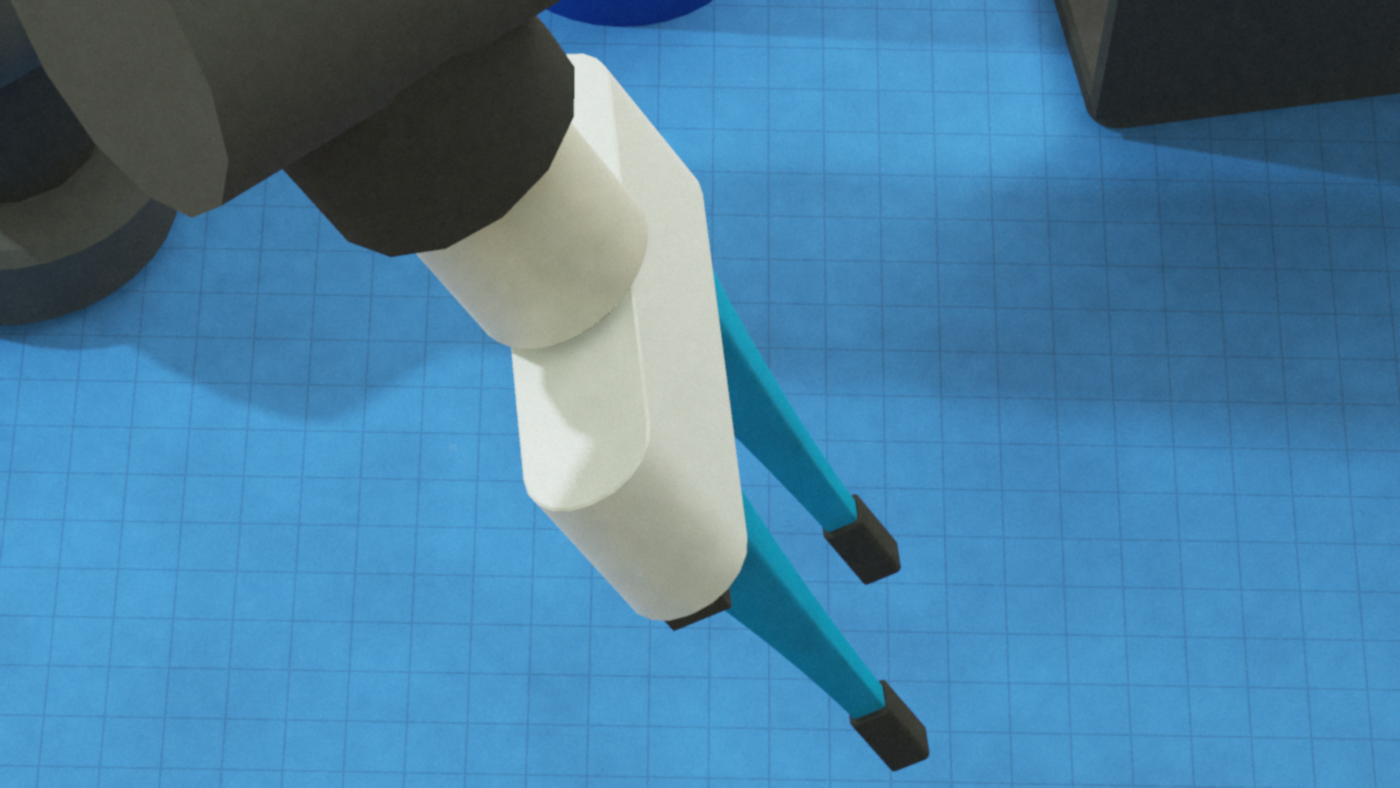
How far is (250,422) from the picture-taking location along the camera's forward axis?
1.573 metres

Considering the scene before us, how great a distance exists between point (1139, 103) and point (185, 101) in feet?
2.100

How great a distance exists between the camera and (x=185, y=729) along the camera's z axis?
150.5 centimetres

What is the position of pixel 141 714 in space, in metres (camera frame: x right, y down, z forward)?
(-0.162, 0.093, 1.508)

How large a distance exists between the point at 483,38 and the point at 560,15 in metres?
0.593

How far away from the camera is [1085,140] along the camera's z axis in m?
1.648

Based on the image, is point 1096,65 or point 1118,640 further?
point 1096,65

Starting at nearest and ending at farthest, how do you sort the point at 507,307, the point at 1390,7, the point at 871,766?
the point at 507,307 < the point at 871,766 < the point at 1390,7

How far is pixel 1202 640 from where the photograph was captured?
1.532 m

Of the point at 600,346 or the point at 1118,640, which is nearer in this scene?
the point at 600,346

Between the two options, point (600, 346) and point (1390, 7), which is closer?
point (600, 346)

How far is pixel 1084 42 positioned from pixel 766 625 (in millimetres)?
491

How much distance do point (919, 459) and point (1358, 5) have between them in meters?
0.201

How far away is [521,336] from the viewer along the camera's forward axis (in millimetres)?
1150

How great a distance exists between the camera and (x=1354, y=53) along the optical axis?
163.6 centimetres

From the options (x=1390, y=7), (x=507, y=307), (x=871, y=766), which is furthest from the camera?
(x=1390, y=7)

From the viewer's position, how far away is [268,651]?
1.522 meters

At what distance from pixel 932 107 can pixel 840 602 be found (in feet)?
0.641

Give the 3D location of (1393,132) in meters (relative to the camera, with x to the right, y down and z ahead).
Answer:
(0.220, -0.083, 1.653)

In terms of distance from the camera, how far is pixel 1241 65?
1.630 meters

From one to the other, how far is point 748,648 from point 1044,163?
8.25 inches

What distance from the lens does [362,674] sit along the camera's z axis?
151.8cm

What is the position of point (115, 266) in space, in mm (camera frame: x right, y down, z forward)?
(-178, -39, 1589)
